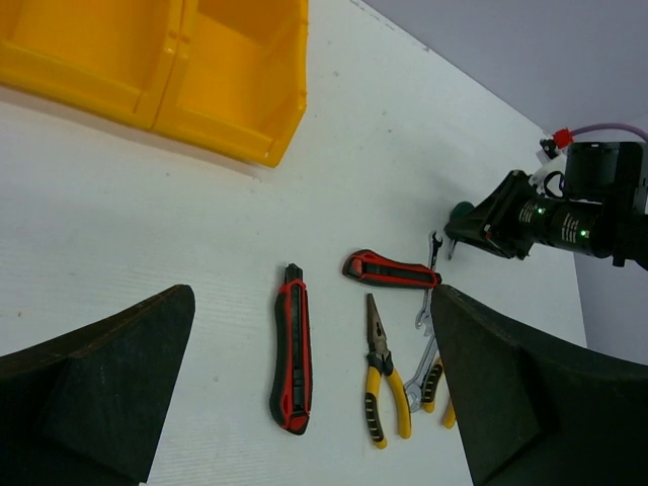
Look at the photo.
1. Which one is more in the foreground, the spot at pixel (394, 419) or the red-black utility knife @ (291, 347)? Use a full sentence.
Of the red-black utility knife @ (291, 347) and the spot at pixel (394, 419), the one nearer the lens is the red-black utility knife @ (291, 347).
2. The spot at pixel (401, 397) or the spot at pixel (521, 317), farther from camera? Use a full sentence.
Of the spot at pixel (401, 397) and the spot at pixel (521, 317), the one with the larger depth is the spot at pixel (521, 317).
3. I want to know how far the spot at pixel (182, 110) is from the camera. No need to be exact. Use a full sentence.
Looking through the camera, the spot at pixel (182, 110) is about 328 millimetres away.
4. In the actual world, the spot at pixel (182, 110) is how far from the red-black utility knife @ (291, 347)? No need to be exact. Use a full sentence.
As the crow flies, the spot at pixel (182, 110) to the red-black utility knife @ (291, 347) is 230 millimetres.
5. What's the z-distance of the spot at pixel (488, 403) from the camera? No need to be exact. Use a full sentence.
The camera depth at the spot at pixel (488, 403) is 97 millimetres.
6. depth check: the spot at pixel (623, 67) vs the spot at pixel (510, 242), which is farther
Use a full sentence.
Ranking the spot at pixel (623, 67) and the spot at pixel (510, 242) by depth, the farther comes out as the spot at pixel (623, 67).
